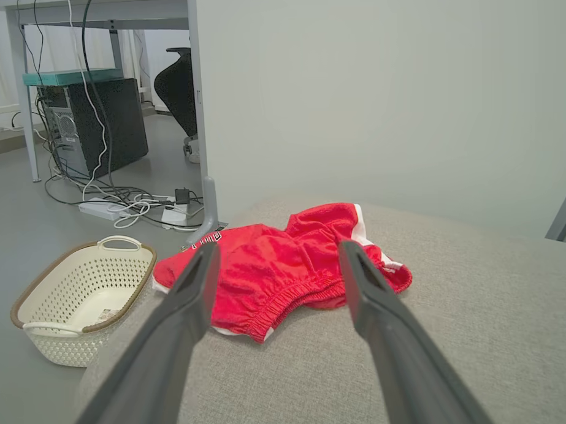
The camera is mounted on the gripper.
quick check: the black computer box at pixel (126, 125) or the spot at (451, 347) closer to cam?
the spot at (451, 347)
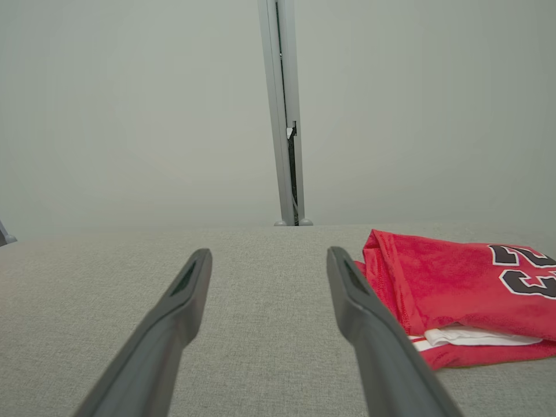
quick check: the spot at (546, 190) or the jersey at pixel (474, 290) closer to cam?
the jersey at pixel (474, 290)
